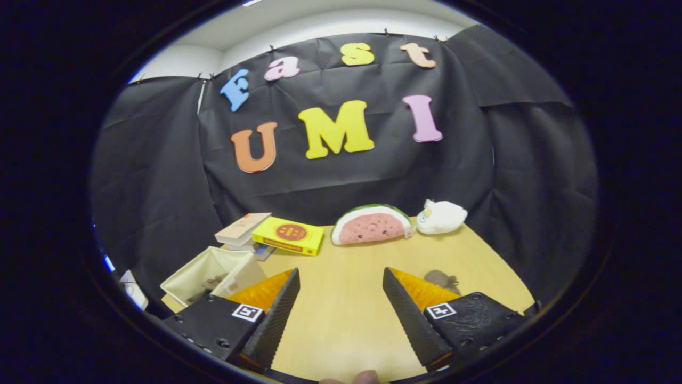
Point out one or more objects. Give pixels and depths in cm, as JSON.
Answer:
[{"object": "cream storage box", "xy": [213, 271], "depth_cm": 35.8}]

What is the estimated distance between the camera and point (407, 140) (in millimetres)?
808

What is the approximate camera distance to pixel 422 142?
802 millimetres

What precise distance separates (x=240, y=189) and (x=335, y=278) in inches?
33.47

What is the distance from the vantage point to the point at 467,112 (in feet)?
2.267

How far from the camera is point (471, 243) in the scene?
0.477 metres

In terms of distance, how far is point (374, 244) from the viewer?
631mm

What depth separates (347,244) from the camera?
0.663 meters

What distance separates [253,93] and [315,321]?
49.99 inches

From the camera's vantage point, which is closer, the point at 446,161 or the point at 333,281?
the point at 333,281

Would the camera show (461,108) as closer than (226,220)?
Yes

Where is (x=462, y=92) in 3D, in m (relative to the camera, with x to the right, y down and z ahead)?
(0.694, -0.703, 0.647)

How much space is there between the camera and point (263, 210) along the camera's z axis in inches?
38.04

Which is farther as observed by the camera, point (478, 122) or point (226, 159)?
point (226, 159)

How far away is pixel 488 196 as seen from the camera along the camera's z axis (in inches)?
30.73

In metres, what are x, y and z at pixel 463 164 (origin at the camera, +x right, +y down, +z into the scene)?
(0.666, -0.196, 0.795)

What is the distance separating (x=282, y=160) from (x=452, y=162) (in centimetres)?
94.8

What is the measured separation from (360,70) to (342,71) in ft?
0.332
